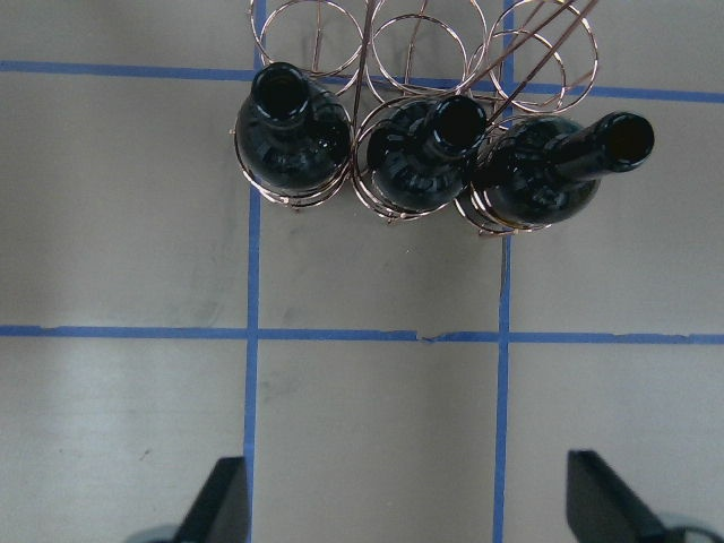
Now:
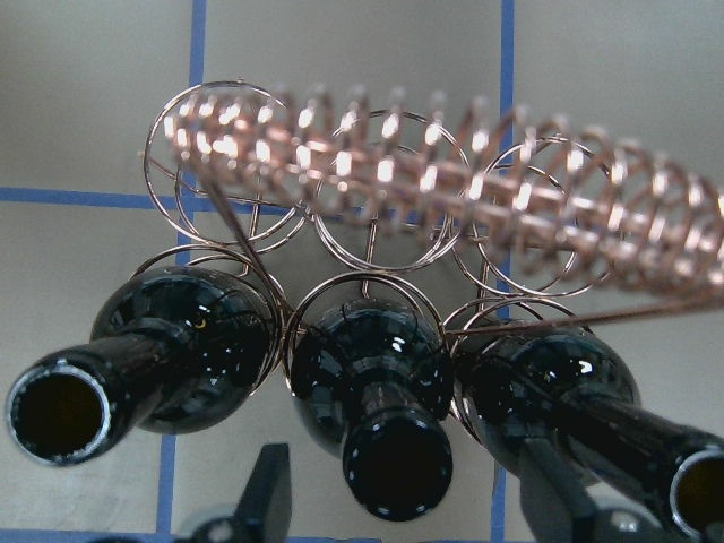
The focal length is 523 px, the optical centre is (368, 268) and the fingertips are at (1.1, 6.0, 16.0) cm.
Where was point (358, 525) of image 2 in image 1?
[398, 320]
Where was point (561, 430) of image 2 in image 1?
[549, 167]
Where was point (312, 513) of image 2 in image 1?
[364, 312]
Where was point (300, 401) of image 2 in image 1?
[375, 172]
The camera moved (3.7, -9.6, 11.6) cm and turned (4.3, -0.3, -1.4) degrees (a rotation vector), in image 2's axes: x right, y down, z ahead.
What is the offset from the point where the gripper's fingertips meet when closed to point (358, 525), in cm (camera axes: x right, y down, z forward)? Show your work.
Same point in image 1: (398, 320)
Lens distortion: small
Corrected for the turn = (398, 320) rotated by (-4.3, 0.3, 1.4) degrees = (399, 361)
Parallax in y = 361 - 525 = -164 px
Pixels from centre = 361 - 268 = 93 px
Depth = (focal length * move down - pixels from centre * move ahead) / parallax = (523 * (-9.6) - 93 * 11.6) / (-164) = (-5020.8 - 1078.8) / (-164) = -6099.6 / (-164) = 37.2 cm
Right of the camera = (x - centre x) * depth / focal length = (358 - 368) * 37.2 / 523 = -0.7 cm
Down from the camera = (y - centre y) * depth / focal length = (525 - 268) * 37.2 / 523 = 18.3 cm
From the fingertips = (right, down, depth) - fingertips = (-0.7, 18.3, 37.2) - (1.1, 6.0, 16.0) = (-1.8, 12.3, 21.2) cm
If I closed now, would that point be between the fingertips? no
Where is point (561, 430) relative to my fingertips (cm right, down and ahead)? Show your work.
Same point in image 1: (549, 167)
Lens distortion: small
Corrected for the turn = (549, 167) rotated by (-4.3, 0.3, 1.4) degrees = (552, 211)
Parallax in y = 211 - 430 = -219 px
Pixels from centre = 211 - 268 = -57 px
Depth = (focal length * move down - pixels from centre * move ahead) / parallax = (523 * (-9.6) - (-57) * 11.6) / (-219) = (-5020.8 - (-661.2)) / (-219) = -4359.6 / (-219) = 19.9 cm
Right of the camera = (x - centre x) * depth / focal length = (561 - 368) * 19.9 / 523 = 7.3 cm
Down from the camera = (y - centre y) * depth / focal length = (430 - 268) * 19.9 / 523 = 6.2 cm
From the fingertips = (right, down, depth) - fingertips = (7.3, 6.2, 19.9) - (1.1, 6.0, 16.0) = (6.2, 0.2, 3.9) cm
If I closed now, would that point be between the fingertips? no
